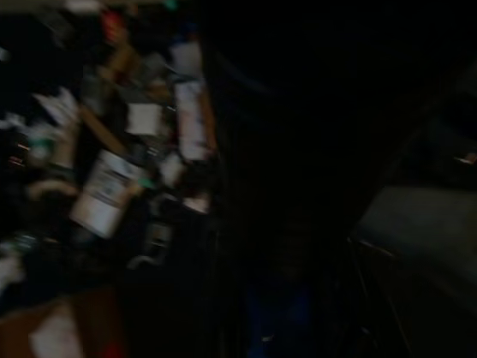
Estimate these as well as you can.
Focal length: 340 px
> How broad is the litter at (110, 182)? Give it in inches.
Roughly 3.8 in
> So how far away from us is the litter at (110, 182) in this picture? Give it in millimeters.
Roughly 705 mm
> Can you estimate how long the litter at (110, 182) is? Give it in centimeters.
Roughly 16.0 cm
